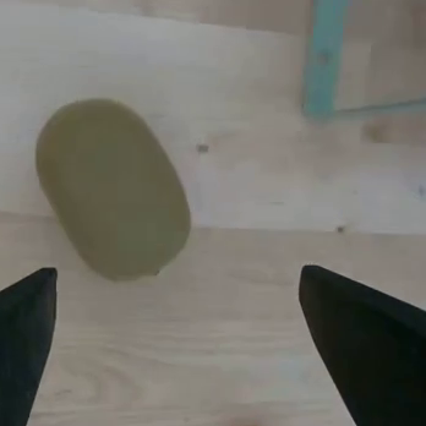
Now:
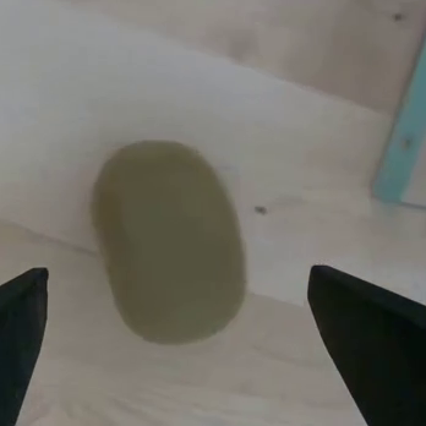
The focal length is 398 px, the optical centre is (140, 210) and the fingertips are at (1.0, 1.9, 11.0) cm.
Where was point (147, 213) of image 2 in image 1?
[91, 171]
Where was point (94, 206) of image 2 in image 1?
[39, 172]
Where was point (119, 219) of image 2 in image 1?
[67, 182]
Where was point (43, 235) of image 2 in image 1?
[6, 212]
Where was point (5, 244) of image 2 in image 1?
out of view
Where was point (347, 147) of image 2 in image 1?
[268, 73]
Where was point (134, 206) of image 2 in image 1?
[77, 166]
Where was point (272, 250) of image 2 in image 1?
[218, 184]
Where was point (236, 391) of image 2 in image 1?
[208, 317]
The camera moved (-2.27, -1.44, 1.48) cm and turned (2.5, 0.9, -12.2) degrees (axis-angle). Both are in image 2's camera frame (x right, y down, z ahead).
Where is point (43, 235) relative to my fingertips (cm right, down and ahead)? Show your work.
Match in image 1: (6, 212)
Lens distortion: small
Corrected for the turn = (6, 212) rotated by (-2.5, -0.9, 12.2) degrees = (0, 200)
Shift in x = 0 - 43 = -43 px
Pixels from centre = 0 - 140 = -140 px
Depth = (focal length · move right - pixels from centre · move ahead) / shift = (398 · (-2.27) - (-140) · 1.48) / (-43) = (-903.46 - (-207.2)) / (-43) = -696.26 / (-43) = 16.2 cm
Right of the camera = (x - centre x) · depth / focal length = (43 - 140) · 16.2 / 398 = -3.9 cm
Down from the camera = (y - centre y) · depth / focal length = (235 - 210) · 16.2 / 398 = 1.0 cm
From the fingertips = (right, down, depth) - fingertips = (-3.9, 1.0, 16.2) - (1.0, 1.9, 11.0) = (-4.9, -0.9, 5.2) cm
Is that point where the fingertips would close? no
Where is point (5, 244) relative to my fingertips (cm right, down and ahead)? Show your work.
Match in image 1: out of view, so can't triangulate
Depth by eye ≈ 16.1 cm
Right of the camera = (x - centre x) · depth / focal length = (5 - 140) · 16.1 / 398 = -5.5 cm
Down from the camera = (y - centre y) · depth / focal length = (244 - 210) · 16.1 / 398 = 1.4 cm
From the fingertips = (right, down, depth) - fingertips = (-5.5, 1.4, 16.1) - (1.0, 1.9, 11.0) = (-6.5, -0.5, 5.1) cm
Is that point where the fingertips would close? no
